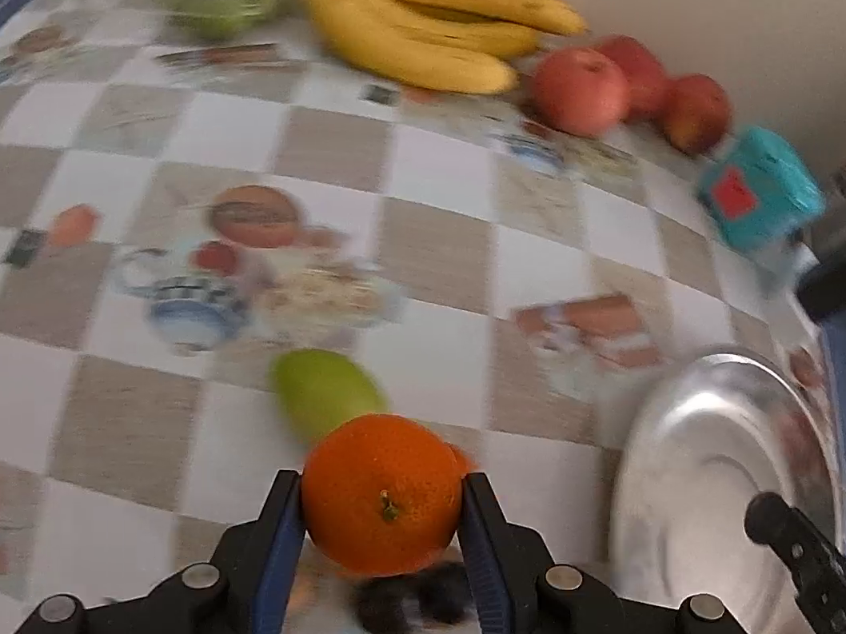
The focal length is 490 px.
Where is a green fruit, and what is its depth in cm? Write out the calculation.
Pixel: (320, 388)
Edge pixels: (282, 406), (362, 370)
Apparent size = √((362 − 282)² + (406 − 370)²) = 88 px
Actual size ≈ 3.5 cm
Depth = focal length × actual size / apparent size = 490 × 3.5 / 88 = 19.5 cm
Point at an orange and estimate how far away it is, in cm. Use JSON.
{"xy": [382, 478], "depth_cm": 10.0}
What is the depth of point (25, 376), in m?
0.19
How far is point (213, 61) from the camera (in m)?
0.29
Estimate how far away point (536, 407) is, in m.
0.24
